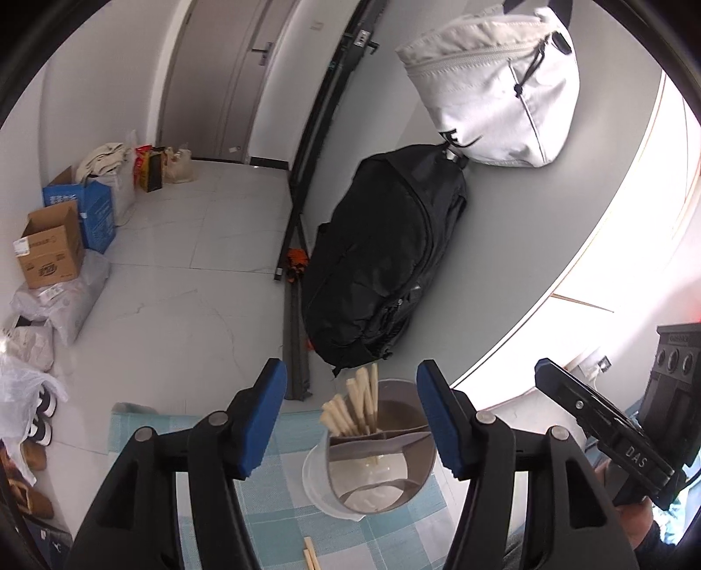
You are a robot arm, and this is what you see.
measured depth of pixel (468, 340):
399 millimetres
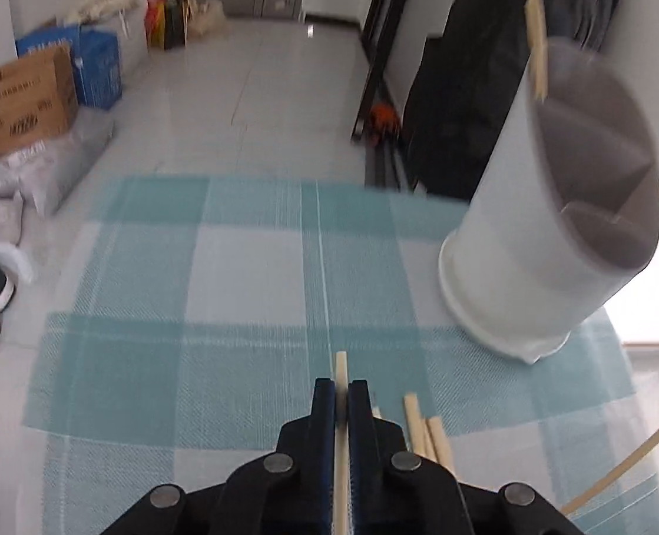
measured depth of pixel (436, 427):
177 millimetres
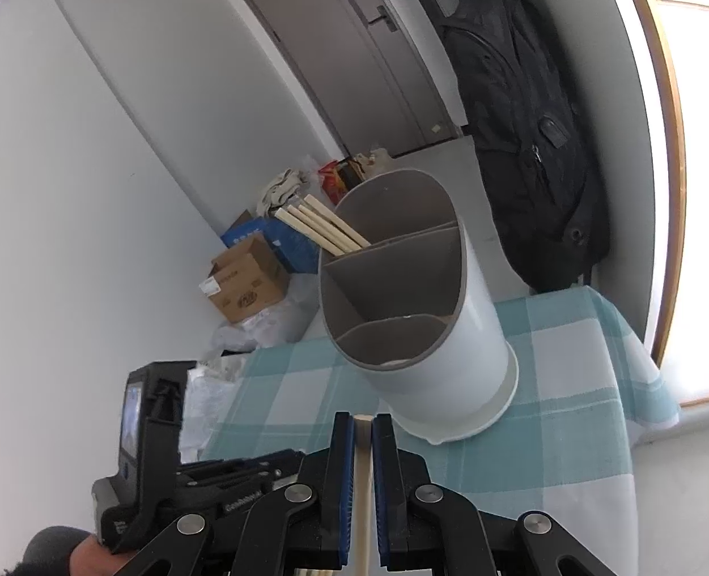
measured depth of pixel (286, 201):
1505 millimetres
